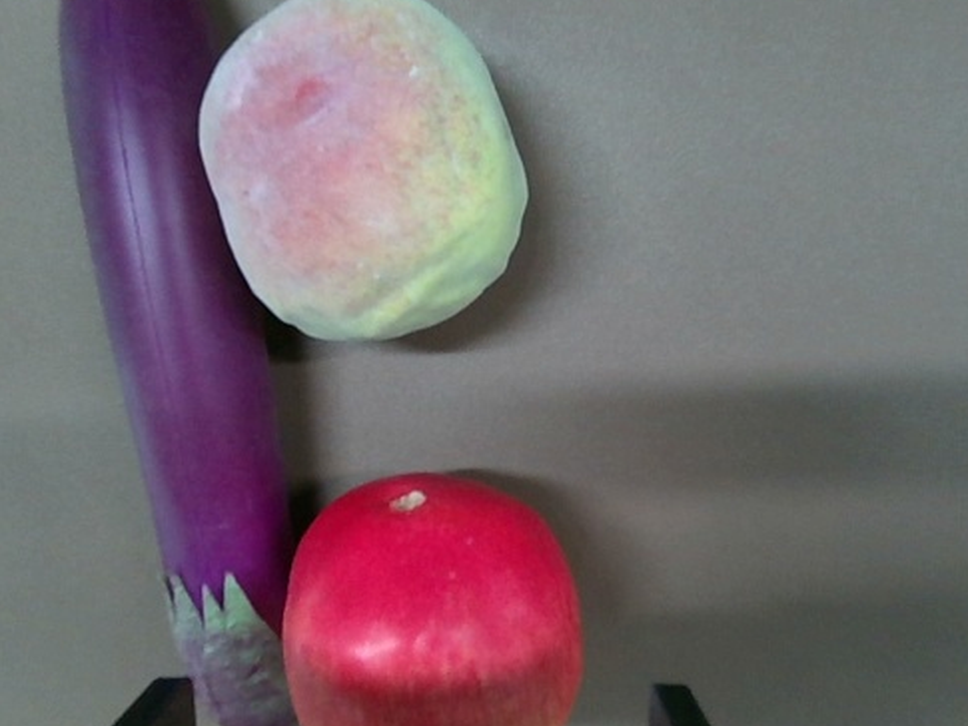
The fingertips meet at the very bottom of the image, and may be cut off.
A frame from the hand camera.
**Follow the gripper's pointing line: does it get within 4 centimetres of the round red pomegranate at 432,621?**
yes

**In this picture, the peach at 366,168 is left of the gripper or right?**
left

